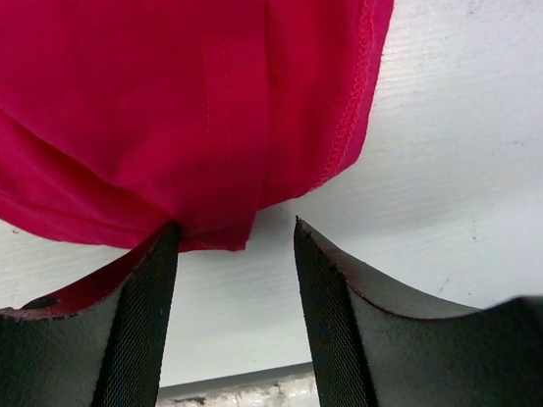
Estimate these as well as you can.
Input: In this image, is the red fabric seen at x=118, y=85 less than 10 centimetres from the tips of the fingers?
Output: yes
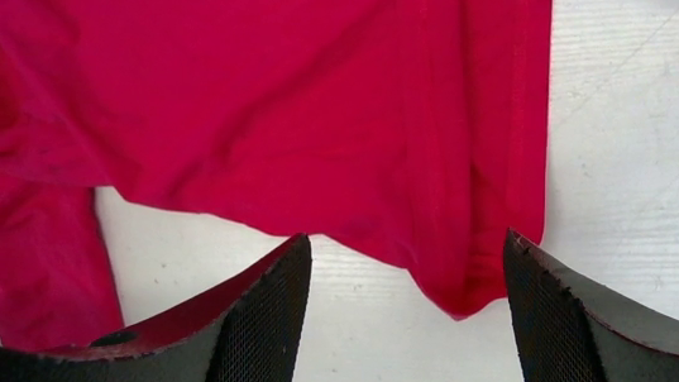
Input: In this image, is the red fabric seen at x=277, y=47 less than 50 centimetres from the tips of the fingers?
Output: yes
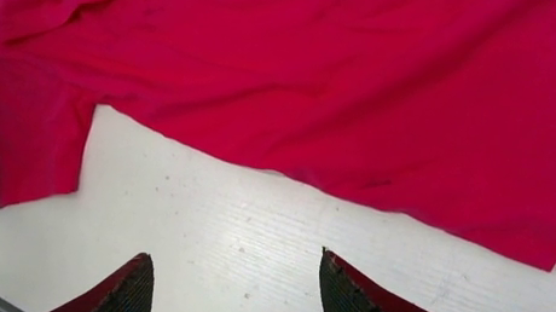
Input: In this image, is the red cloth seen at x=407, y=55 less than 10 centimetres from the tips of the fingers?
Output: no
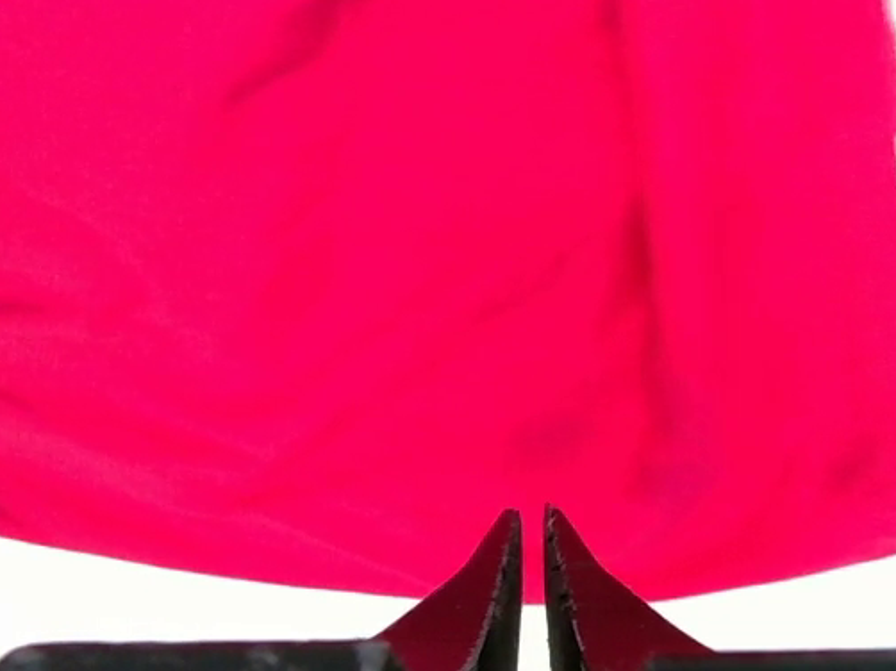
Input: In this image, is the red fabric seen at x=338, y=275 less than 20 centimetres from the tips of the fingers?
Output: yes
